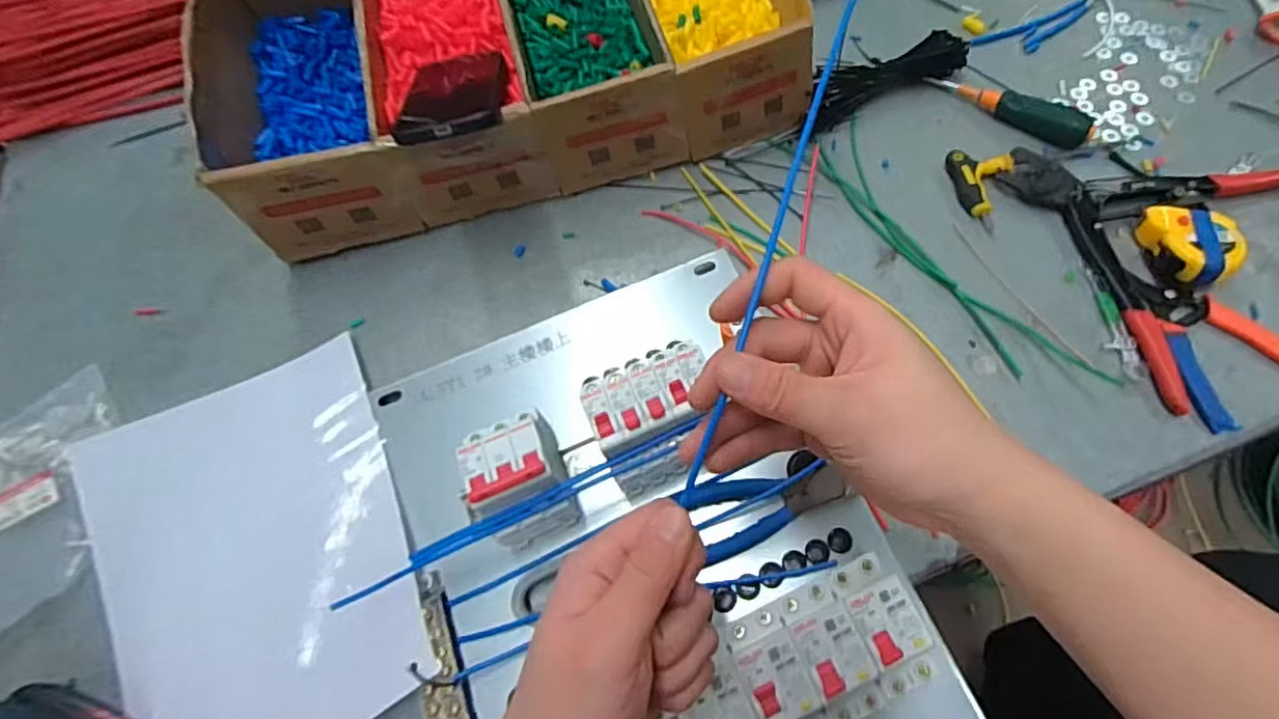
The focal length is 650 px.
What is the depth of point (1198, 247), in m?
0.546
